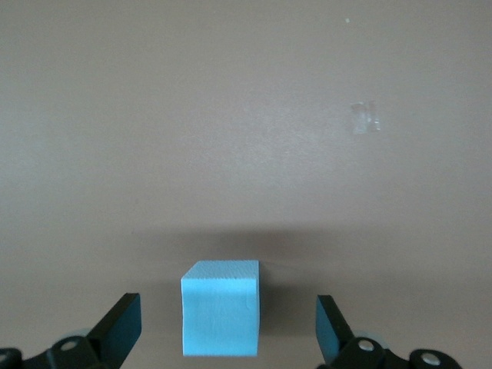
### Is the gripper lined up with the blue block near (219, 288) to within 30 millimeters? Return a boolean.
True

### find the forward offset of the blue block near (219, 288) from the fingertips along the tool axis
About 1.5 inches.

